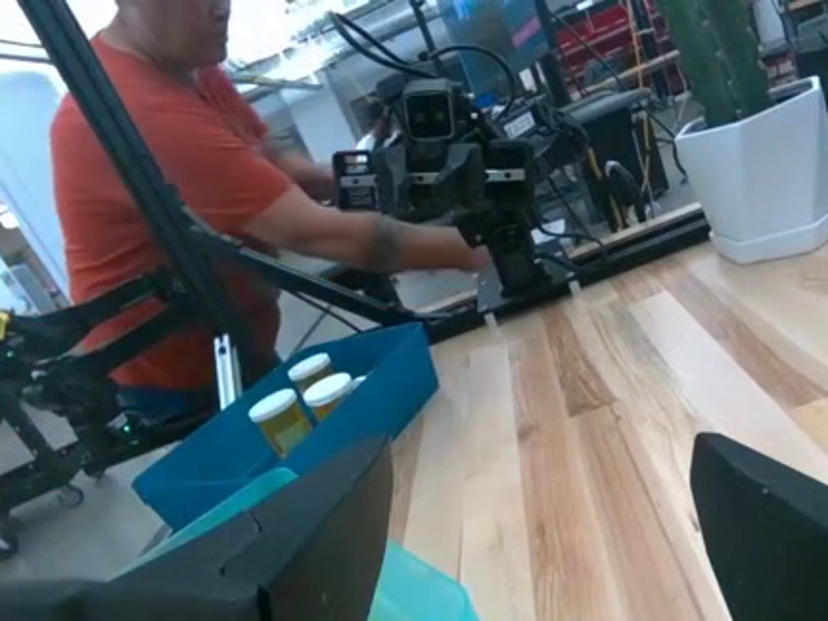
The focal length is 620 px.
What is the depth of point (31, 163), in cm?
365.3
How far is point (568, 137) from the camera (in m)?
0.877
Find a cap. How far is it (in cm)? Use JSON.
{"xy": [275, 403], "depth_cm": 57.9}
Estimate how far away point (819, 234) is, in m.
0.592
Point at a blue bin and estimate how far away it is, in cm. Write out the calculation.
Position in the image: (225, 457)
Opposite edges: (135, 486), (430, 358)
Size in the image = √((430 − 135)² + (486 − 358)²) = 322 px
Real size ≈ 29.2 cm
Depth = focal length × real size / size in the image = 620 × 29.2 / 322 = 56.2 cm
